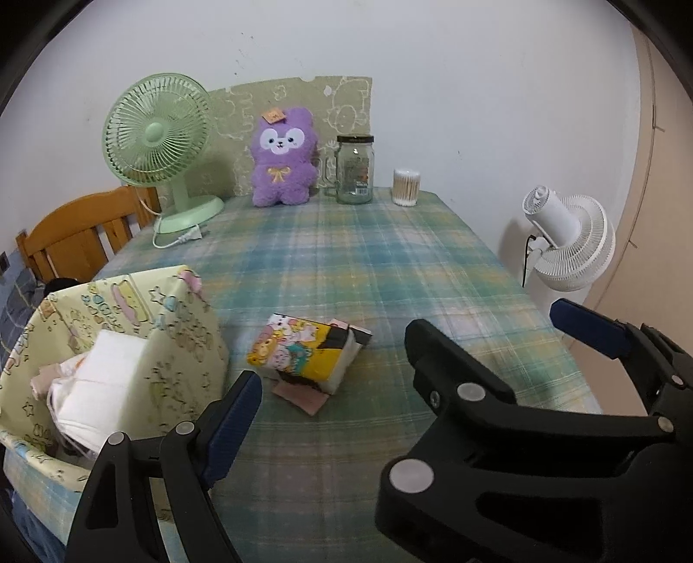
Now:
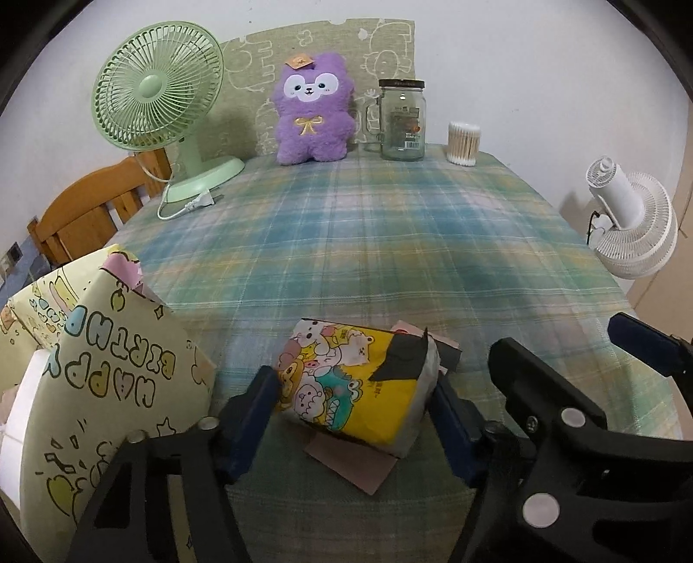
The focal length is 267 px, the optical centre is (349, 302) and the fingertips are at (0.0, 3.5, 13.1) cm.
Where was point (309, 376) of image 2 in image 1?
[281, 346]
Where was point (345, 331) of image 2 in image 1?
[302, 322]
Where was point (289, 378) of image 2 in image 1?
[266, 346]
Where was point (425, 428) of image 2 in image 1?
[348, 378]
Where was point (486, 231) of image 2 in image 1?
[408, 259]
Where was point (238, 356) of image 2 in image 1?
[232, 342]
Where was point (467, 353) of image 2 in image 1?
[378, 337]
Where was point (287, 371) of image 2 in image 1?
[265, 342]
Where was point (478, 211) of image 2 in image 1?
[405, 244]
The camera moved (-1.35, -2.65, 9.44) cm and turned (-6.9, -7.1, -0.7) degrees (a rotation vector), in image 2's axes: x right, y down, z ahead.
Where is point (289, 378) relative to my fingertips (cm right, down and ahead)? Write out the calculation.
Match in image 1: (266, 346)
Lens distortion: small
Corrected for the turn = (266, 346) rotated by (6.9, 7.1, 0.7) degrees = (302, 312)
Shift in y = 312 - 378 = -66 px
Pixels from centre = 312 - 302 = 10 px
Depth = (focal length * move down - pixels from centre * move ahead) / shift = (267 * (-2.65) - 10 * 9.44) / (-66) = (-707.55 - 94.4) / (-66) = -801.95 / (-66) = 12.2 cm
Right of the camera: about -2.9 cm
Down from the camera: about 3.6 cm
Offset = (right, down, depth) - fingertips = (-2.9, 3.6, 12.2) - (0.0, 3.5, 13.1) = (-2.9, 0.1, -0.9) cm
If I closed now, would that point be between the fingertips? maybe
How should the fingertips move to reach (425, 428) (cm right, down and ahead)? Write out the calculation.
Match in image 1: (348, 378)
Lens distortion: too large to triangulate
Depth by eye: about 11.9 cm
Right of the camera: about 3.8 cm
Down from the camera: about 6.3 cm
Offset = (right, down, depth) - fingertips = (3.8, 6.3, 11.9) - (0.0, 3.5, 13.1) = (3.8, 2.8, -1.2) cm
If I closed now, would that point be between the fingertips? no
